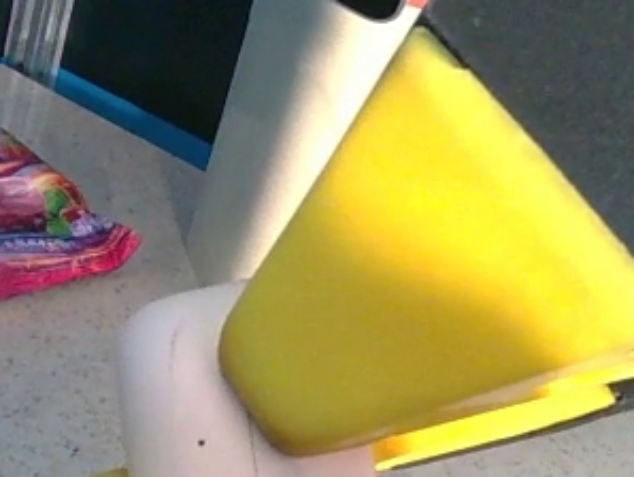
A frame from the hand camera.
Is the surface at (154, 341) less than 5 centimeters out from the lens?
no
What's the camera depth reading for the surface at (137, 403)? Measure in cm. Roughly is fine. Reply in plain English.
About 9 centimeters.
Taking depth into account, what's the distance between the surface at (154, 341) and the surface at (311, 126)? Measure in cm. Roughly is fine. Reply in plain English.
roughly 32 centimeters
